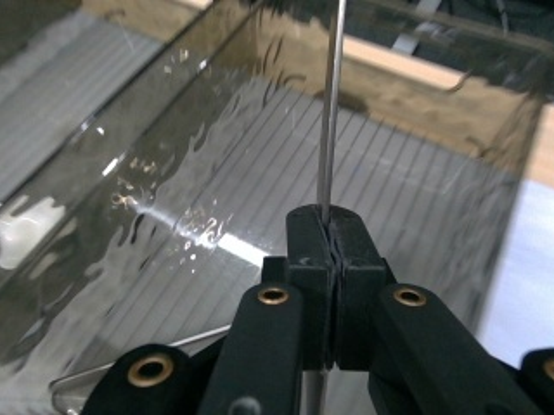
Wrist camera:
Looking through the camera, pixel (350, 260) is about 0.081 metres away.
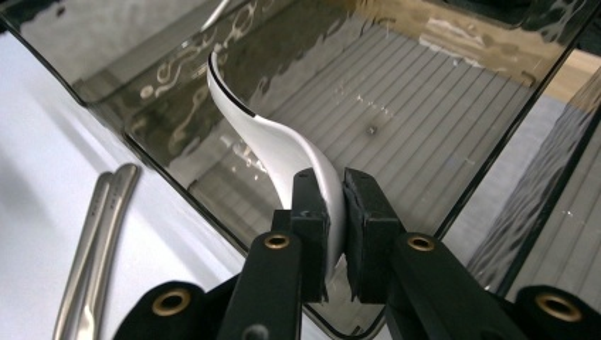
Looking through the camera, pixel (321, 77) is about 0.269 metres away.
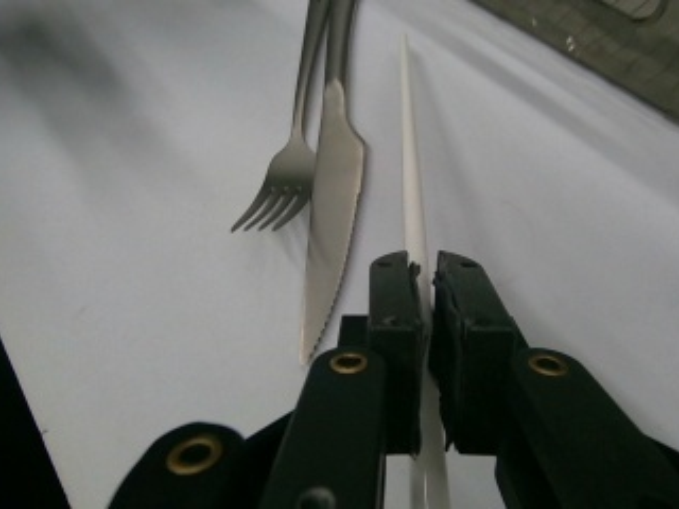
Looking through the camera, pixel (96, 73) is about 0.262 metres away.
